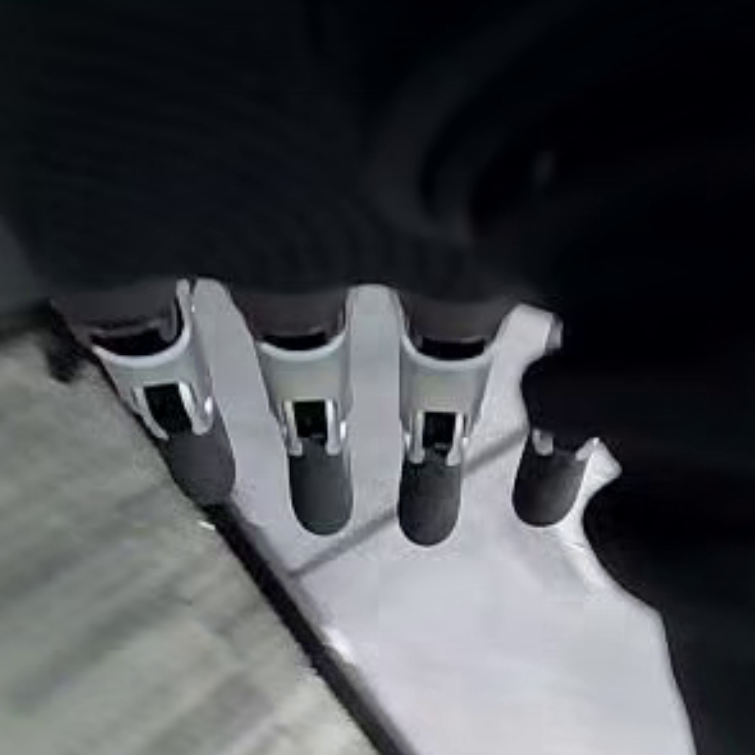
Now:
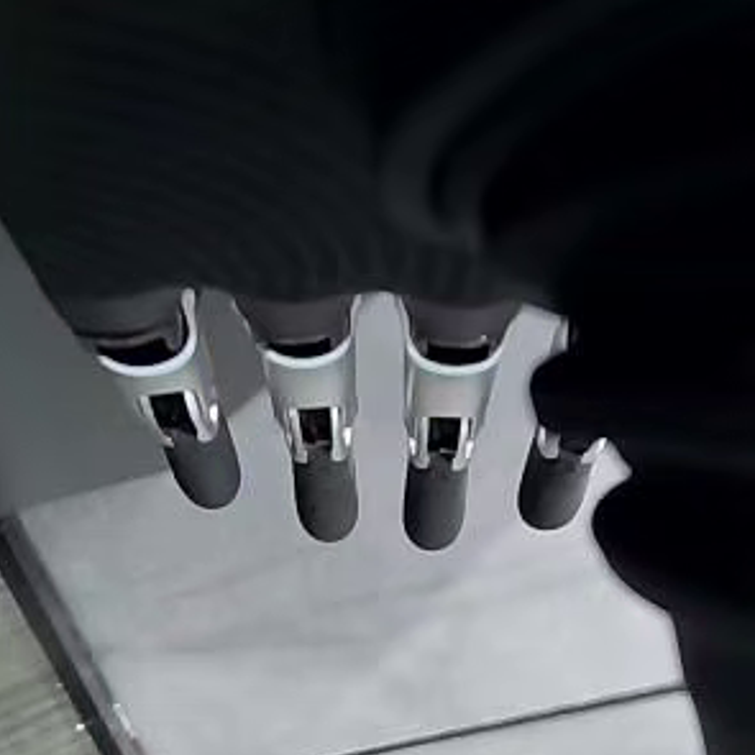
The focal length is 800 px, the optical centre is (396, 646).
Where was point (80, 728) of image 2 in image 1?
[207, 525]
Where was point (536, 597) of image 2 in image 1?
hidden
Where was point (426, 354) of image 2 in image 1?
on the gripper
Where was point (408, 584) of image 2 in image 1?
hidden
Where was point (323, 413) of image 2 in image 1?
on the gripper
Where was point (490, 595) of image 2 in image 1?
hidden
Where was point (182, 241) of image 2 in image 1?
on the gripper
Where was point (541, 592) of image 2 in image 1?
hidden
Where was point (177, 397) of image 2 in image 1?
on the gripper
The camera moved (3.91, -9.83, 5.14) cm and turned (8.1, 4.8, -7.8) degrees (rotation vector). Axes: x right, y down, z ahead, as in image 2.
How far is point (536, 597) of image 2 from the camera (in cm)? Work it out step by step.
Same point in image 1: hidden, so can't triangulate
Depth by eye ≈ 38.2 cm
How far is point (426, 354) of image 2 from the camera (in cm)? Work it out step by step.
Same point in image 1: it moves with the camera, so can't triangulate
Depth by eye ≈ 14.3 cm
